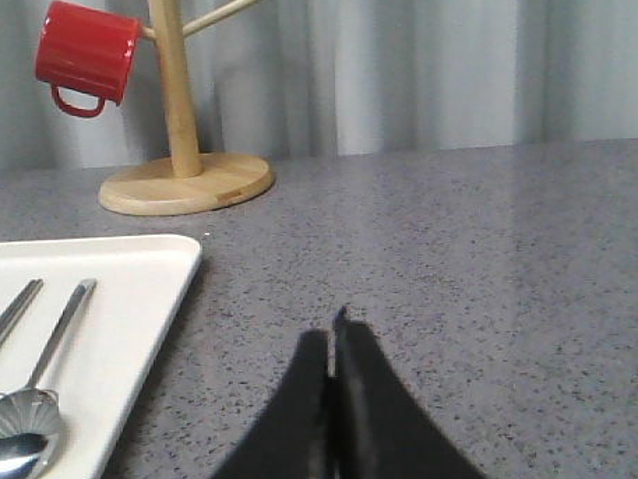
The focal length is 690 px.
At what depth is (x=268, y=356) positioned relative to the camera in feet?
1.129

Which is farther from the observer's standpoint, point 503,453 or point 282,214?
point 282,214

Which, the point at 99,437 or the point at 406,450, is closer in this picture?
the point at 406,450

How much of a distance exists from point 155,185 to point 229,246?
137mm

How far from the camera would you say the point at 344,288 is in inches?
15.98

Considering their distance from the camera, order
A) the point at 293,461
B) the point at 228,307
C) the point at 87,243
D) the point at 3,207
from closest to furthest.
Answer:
the point at 293,461 → the point at 228,307 → the point at 87,243 → the point at 3,207

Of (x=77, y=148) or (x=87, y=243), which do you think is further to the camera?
(x=77, y=148)

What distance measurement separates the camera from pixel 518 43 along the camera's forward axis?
2.059 ft

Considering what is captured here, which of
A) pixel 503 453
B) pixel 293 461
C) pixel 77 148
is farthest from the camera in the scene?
pixel 77 148

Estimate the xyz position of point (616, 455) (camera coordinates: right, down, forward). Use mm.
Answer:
(111, 80, 264)

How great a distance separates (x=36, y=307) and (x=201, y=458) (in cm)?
18.1

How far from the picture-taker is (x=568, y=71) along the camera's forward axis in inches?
25.47

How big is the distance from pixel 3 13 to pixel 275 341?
496 millimetres

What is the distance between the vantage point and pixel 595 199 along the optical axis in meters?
0.514

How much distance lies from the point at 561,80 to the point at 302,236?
1.088 ft

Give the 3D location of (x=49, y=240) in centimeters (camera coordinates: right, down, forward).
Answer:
(-18.3, 0.1, 47.1)

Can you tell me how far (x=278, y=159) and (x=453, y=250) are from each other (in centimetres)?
27.7

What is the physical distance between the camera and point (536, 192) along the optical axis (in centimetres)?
53.9

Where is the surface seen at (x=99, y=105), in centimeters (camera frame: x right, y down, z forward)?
(-18.1, -11.1, 56.6)

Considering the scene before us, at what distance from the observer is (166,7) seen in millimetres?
541

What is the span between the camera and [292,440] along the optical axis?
81 millimetres

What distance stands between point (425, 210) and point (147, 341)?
0.788 ft

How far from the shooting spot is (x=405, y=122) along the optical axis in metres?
0.669
